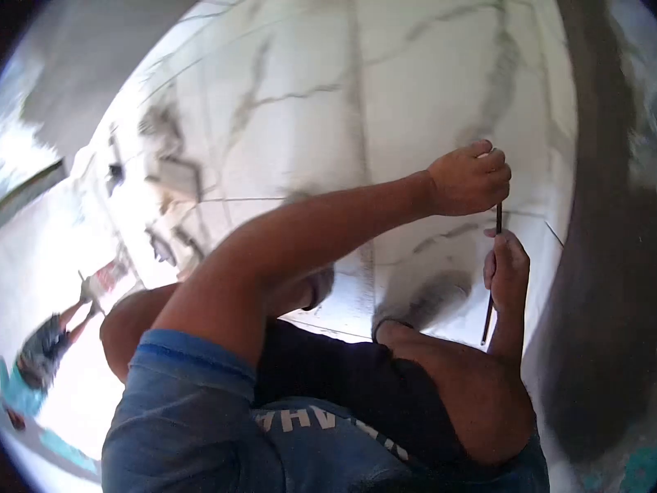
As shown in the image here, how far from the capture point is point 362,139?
1.383ft

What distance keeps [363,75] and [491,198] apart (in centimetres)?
29.7

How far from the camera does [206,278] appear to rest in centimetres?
19.9

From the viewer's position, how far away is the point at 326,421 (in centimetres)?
21.0

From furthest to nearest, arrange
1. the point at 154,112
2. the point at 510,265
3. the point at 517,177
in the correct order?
the point at 154,112 > the point at 517,177 > the point at 510,265

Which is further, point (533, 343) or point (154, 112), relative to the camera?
point (154, 112)

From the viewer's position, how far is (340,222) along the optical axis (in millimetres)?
248

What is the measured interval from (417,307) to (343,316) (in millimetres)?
258

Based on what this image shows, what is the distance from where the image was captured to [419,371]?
261 millimetres

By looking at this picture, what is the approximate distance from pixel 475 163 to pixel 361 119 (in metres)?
0.23

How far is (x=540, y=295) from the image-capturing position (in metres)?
0.34

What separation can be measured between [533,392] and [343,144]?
0.59 m

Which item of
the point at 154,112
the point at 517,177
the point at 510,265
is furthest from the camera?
the point at 154,112

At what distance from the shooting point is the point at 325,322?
719mm

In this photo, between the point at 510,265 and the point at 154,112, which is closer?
the point at 510,265

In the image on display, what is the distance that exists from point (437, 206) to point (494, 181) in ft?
0.26

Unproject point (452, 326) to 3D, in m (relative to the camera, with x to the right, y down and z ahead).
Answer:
(0.308, 0.201, 0.554)

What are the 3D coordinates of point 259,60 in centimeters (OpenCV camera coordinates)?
(-15.3, -39.0, 41.1)

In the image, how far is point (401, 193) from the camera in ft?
0.89

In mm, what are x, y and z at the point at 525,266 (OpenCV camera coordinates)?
(277, 28, 277)

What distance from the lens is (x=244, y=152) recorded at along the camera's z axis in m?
0.53

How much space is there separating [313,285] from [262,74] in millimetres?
472
